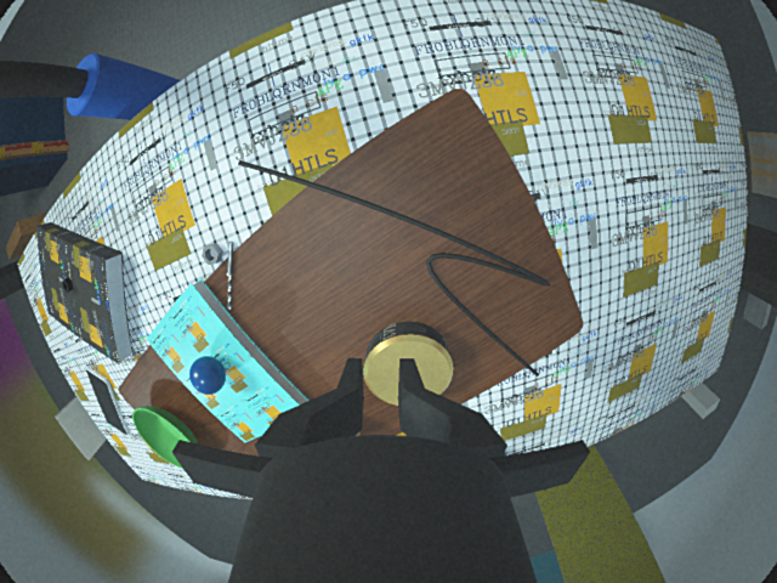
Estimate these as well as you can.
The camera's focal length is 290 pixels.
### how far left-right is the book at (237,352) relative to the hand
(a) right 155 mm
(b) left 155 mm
b

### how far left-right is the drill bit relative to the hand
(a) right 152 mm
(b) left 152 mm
b

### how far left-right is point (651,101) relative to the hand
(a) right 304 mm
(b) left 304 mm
a

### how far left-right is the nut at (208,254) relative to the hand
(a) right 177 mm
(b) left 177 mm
b

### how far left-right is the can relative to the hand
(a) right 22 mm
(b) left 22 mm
a

